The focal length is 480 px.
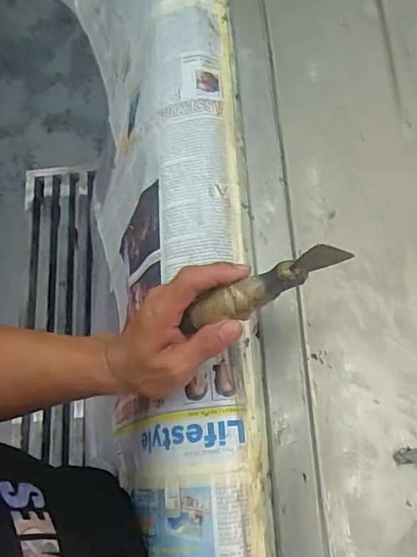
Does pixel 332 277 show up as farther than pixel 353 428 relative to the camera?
Yes

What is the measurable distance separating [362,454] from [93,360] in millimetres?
232

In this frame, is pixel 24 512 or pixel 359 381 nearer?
pixel 24 512

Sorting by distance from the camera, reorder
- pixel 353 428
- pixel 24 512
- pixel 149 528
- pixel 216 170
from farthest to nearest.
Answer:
1. pixel 216 170
2. pixel 149 528
3. pixel 353 428
4. pixel 24 512

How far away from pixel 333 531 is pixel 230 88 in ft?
1.426

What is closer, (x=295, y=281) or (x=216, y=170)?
(x=295, y=281)

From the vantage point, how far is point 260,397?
1.334 ft

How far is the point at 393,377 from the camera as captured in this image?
37.4 cm

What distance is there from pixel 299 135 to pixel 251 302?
0.690 ft

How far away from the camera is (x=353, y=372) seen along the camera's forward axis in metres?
0.384

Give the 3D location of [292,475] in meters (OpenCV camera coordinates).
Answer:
(0.068, 0.160, 0.369)

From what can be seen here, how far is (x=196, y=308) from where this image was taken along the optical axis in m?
0.356

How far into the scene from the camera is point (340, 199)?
440 mm

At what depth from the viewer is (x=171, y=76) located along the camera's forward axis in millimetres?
541

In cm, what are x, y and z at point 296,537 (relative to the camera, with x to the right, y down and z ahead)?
(6.9, 20.5, 35.4)

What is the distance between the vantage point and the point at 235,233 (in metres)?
0.459

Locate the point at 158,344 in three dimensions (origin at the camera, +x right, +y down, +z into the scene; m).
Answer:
(-0.035, 0.051, 0.360)

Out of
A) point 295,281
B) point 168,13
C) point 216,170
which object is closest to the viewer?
point 295,281

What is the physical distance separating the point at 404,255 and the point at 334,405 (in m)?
0.144

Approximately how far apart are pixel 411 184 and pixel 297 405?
22.5cm

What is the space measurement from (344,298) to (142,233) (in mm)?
222

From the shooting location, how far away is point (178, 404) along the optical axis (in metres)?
0.408

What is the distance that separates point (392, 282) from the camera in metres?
0.399
